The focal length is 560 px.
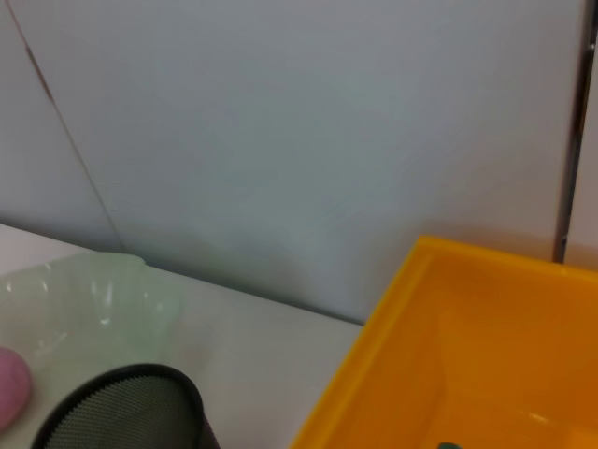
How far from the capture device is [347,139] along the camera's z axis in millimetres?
342

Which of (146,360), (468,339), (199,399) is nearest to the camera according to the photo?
(199,399)

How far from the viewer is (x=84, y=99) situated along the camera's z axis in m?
0.44

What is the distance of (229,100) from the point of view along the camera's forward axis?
37.0cm

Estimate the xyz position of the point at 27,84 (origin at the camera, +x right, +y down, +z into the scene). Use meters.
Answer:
(-0.226, -0.115, 0.465)

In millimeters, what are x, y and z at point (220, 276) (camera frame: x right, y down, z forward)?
(-75, 45, 502)

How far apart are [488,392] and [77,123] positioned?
1.216 ft

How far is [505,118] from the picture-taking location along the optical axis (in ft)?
0.94

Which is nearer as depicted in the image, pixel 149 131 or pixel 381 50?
pixel 381 50

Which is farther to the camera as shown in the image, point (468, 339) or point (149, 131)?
point (149, 131)

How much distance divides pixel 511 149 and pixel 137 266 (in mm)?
287

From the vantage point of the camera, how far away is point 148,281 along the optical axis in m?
0.43

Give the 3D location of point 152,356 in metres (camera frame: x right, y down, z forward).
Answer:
(-0.115, 0.098, 0.428)

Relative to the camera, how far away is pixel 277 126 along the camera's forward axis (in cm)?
36.4

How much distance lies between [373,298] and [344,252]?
0.04 meters

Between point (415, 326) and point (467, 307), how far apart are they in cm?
4.1

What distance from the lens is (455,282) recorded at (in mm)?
327

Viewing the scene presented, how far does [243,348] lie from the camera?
427 millimetres

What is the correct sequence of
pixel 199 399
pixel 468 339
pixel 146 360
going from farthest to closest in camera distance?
pixel 146 360 → pixel 468 339 → pixel 199 399

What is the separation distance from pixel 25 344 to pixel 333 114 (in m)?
0.31

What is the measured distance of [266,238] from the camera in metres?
0.44

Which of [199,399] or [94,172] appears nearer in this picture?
[199,399]

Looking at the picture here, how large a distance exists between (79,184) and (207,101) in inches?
8.10
